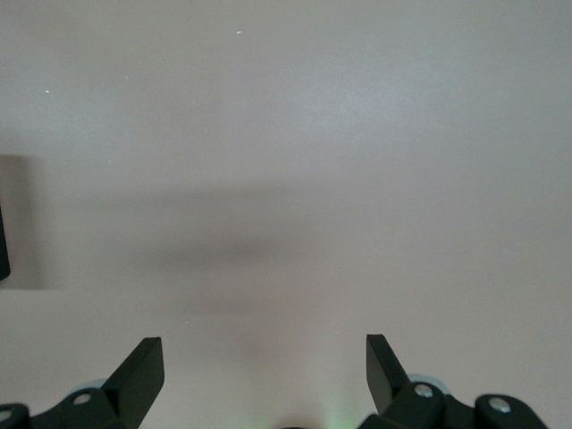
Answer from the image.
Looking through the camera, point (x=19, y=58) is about 22 in away.
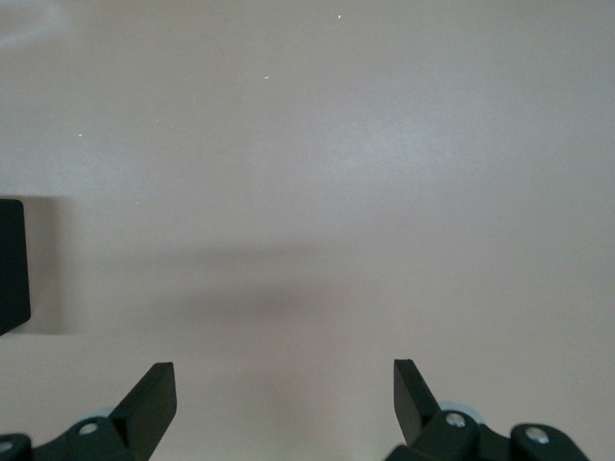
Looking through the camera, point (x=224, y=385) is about 27 in away.
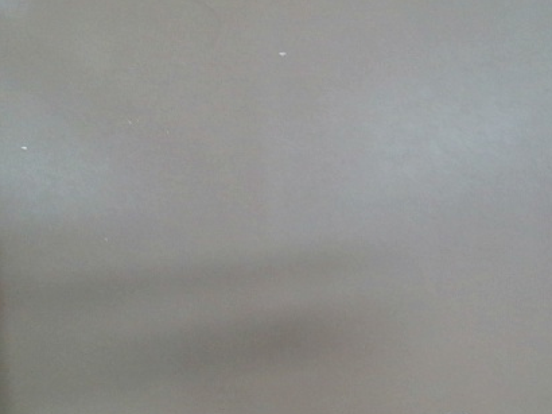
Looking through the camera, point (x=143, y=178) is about 25 in away.
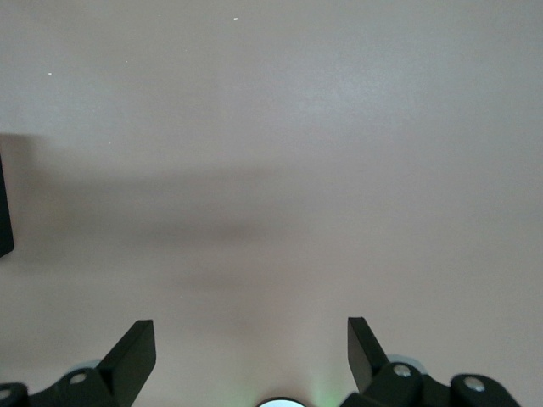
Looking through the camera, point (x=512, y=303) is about 24 in away.
